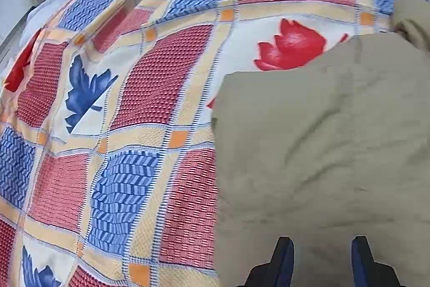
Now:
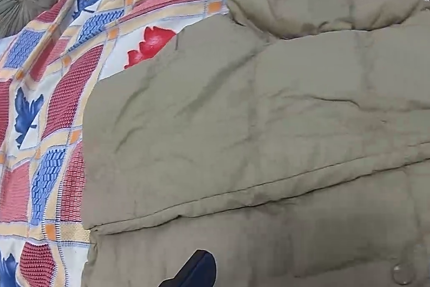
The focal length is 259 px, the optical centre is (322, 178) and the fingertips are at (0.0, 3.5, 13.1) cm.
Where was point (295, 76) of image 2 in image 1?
out of view
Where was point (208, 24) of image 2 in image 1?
[387, 42]
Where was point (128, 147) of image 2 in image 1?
[324, 189]
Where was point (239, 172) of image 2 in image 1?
out of view
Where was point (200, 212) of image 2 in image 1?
out of view
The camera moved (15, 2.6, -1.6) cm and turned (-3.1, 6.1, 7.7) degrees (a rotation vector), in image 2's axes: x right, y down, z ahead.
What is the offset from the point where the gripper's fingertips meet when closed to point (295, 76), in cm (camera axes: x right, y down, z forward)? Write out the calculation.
Same point in image 1: out of view, so can't triangulate
Estimated depth: about 20.2 cm
Right of the camera: about -2.3 cm
Down from the camera: about -8.5 cm
Offset = (right, down, depth) - fingertips = (-2.3, -8.5, 20.2) - (0.0, 3.5, 13.1) = (-2.3, -12.0, 7.1) cm
Between the fingers? no
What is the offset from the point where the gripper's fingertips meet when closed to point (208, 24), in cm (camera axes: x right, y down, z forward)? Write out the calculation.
Same point in image 1: (387, 42)
Lens distortion: too large to triangulate
Estimated depth: about 23.0 cm
Right of the camera: about -12.7 cm
Down from the camera: about -17.3 cm
Offset = (right, down, depth) - fingertips = (-12.7, -17.3, 23.0) - (0.0, 3.5, 13.1) = (-12.7, -20.8, 9.9) cm
Between the fingers? no
